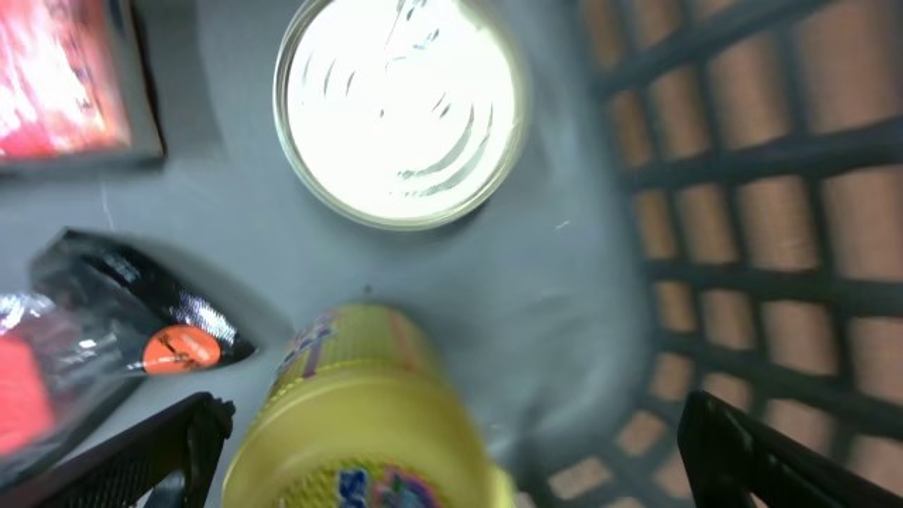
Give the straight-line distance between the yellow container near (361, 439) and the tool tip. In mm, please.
22 millimeters
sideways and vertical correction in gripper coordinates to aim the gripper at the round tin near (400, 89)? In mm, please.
left: 14 millimeters; up: 57 millimeters
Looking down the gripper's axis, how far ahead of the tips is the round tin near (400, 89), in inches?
3 inches
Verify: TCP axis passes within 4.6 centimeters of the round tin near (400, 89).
no
